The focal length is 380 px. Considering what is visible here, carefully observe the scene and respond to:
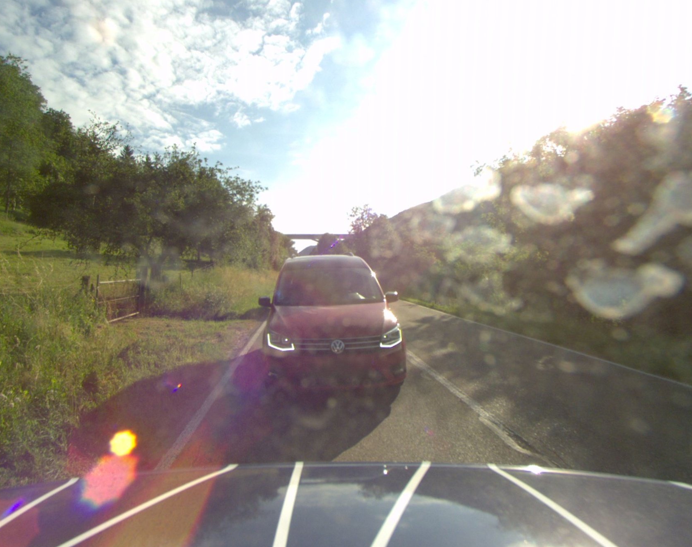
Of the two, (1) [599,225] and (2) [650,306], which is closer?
(1) [599,225]

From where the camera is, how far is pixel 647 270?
449 inches

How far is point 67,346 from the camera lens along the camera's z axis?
5811mm

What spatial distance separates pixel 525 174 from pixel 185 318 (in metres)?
15.0

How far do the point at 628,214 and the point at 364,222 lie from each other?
54273mm

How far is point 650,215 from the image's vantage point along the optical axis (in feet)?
37.6

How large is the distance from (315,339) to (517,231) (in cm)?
1821

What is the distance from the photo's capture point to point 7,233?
92.0ft

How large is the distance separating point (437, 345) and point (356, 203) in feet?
190

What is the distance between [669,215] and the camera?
11014 mm

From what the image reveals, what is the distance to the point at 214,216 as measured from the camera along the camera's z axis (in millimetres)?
15749

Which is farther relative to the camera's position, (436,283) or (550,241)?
(436,283)

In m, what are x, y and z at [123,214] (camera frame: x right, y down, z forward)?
(-9.37, -2.48, 14.61)

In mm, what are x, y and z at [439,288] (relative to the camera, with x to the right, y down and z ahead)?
(5819, 974, 25369)

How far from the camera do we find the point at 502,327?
33.3 ft

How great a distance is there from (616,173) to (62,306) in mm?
14391

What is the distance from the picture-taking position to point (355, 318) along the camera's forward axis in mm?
4953

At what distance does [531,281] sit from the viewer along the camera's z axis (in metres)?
16.4

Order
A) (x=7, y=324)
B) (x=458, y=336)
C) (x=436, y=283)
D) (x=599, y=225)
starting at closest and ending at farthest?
(x=7, y=324) → (x=458, y=336) → (x=599, y=225) → (x=436, y=283)

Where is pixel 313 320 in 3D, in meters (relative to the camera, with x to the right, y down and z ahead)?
(-0.45, 0.59, 4.67)

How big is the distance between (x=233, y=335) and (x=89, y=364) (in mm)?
4110

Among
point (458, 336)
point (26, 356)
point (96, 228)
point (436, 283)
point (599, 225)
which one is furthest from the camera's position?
point (436, 283)
